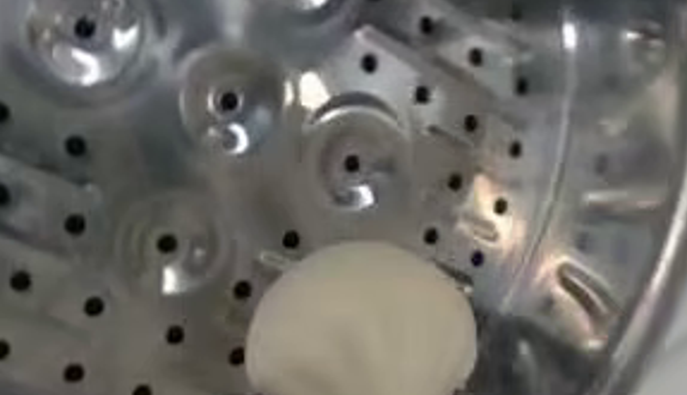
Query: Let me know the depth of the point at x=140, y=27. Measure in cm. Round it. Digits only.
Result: 25
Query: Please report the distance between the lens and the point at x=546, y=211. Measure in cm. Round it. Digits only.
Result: 32
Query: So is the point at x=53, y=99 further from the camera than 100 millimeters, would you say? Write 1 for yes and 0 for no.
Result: 1
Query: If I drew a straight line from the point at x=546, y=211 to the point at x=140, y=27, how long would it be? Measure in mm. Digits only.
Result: 170
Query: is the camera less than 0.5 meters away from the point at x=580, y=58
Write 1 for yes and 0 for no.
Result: 1
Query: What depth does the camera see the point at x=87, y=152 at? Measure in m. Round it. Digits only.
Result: 0.25
